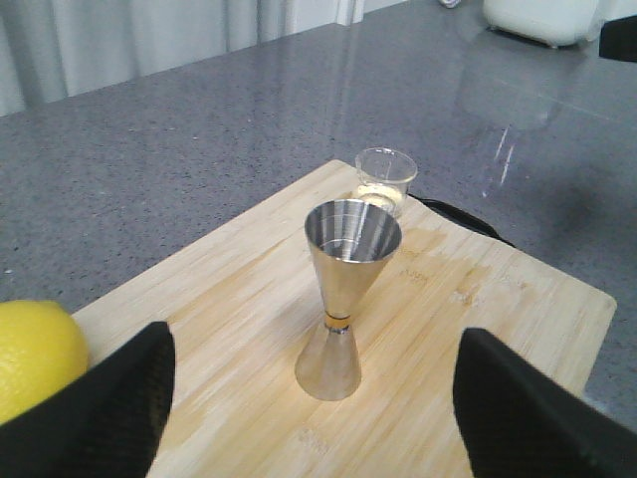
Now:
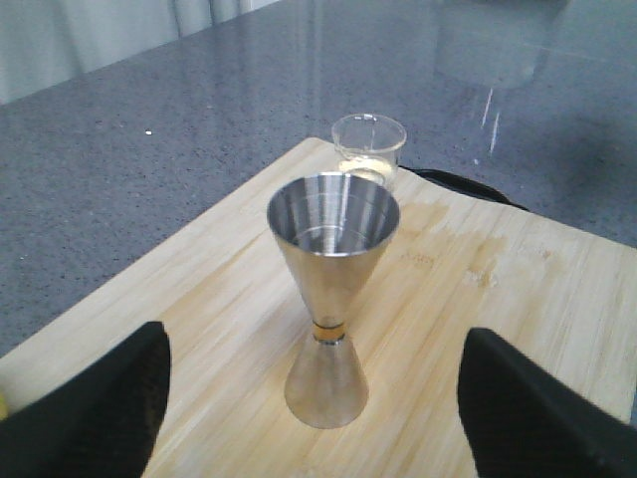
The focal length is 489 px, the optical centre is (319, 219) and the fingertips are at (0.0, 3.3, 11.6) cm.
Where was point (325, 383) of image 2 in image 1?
[329, 364]
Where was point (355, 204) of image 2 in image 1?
[369, 226]
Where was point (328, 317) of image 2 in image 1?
[338, 309]
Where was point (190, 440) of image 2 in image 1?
[219, 395]
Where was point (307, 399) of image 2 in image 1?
[312, 375]
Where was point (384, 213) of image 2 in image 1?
[390, 236]
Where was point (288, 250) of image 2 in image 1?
[316, 252]
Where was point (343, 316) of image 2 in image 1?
[350, 311]
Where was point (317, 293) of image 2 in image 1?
[332, 289]
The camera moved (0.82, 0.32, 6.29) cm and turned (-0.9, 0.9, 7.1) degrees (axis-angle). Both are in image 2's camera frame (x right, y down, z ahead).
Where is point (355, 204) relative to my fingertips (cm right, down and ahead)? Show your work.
Match in image 1: (369, 226)
Lens distortion: small
Without the rotation = (369, 226) rotated by (0.9, -0.9, -7.1) degrees = (361, 213)
Parallax in y = 213 − 204 = 9 px, too small to triangulate
Depth ≈ 19.1 cm
Right of the camera = (x − centre x) × depth ÷ focal length = (355 − 319) × 19.1 ÷ 489 = 1.4 cm
Down from the camera = (y − centre y) × depth ÷ focal length = (204 − 219) × 19.1 ÷ 489 = -0.6 cm
Offset = (right, down, depth) − fingertips = (1.4, -0.6, 19.1) − (0.0, 3.3, 11.6) = (1.4, -3.9, 7.5) cm
Between the fingers? no
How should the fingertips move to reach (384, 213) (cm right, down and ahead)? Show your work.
Match in image 1: (390, 236)
Lens distortion: small
Without the rotation = (390, 236) rotated by (0.9, -0.9, -7.1) degrees = (383, 220)
Parallax in y = 220 − 213 = 7 px, too small to triangulate
Depth ≈ 18.1 cm
Right of the camera = (x − centre x) × depth ÷ focal length = (384 − 319) × 18.1 ÷ 489 = 2.4 cm
Down from the camera = (y − centre y) × depth ÷ focal length = (213 − 219) × 18.1 ÷ 489 = -0.2 cm
Offset = (right, down, depth) − fingertips = (2.4, -0.2, 18.1) − (0.0, 3.3, 11.6) = (2.4, -3.5, 6.5) cm
Between the fingers? no
